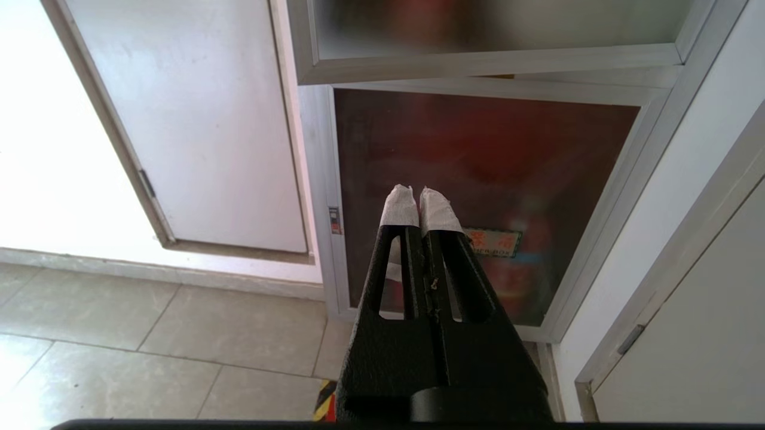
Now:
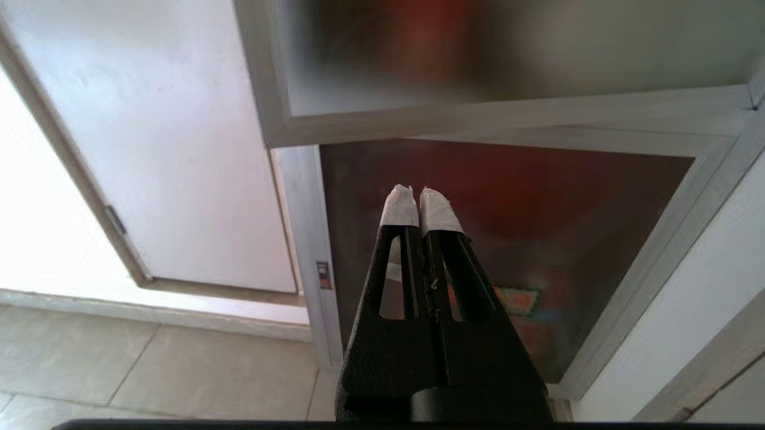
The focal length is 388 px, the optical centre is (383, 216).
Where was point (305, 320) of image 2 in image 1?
[314, 277]
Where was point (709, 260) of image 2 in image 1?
[655, 194]
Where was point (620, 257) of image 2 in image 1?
[586, 199]
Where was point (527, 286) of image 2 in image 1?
[509, 229]
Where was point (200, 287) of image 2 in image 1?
[219, 248]
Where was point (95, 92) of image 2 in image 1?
[137, 63]
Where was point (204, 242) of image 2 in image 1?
[225, 204]
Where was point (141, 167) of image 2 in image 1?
[173, 132]
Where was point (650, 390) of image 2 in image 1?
[612, 313]
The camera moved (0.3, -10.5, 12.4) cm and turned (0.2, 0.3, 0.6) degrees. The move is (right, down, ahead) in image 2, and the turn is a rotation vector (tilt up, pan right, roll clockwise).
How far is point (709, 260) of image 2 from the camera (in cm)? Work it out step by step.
In image 1: (655, 194)
Lens distortion: small
With the camera's turn undone = (655, 194) rotated by (-0.2, -0.3, -0.6) degrees = (652, 193)
Parallax in y = 193 - 260 = -67 px
Pixels from centre = 193 - 216 = -23 px
Depth = (focal length × move down - pixels from centre × move ahead) / parallax = (388 × (-10.5) - (-23) × 12.4) / (-67) = (-4074 - (-285.2)) / (-67) = -3788.8 / (-67) = 56.5 cm
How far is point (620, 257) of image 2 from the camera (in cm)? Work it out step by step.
In image 1: (586, 199)
Lens distortion: small
With the camera's turn undone = (586, 199) rotated by (-0.2, -0.3, -0.6) degrees = (583, 198)
Parallax in y = 198 - 257 = -59 px
Pixels from centre = 198 - 216 = -18 px
Depth = (focal length × move down - pixels from centre × move ahead) / parallax = (388 × (-10.5) - (-18) × 12.4) / (-59) = (-4074 - (-223.2)) / (-59) = -3850.8 / (-59) = 65.3 cm
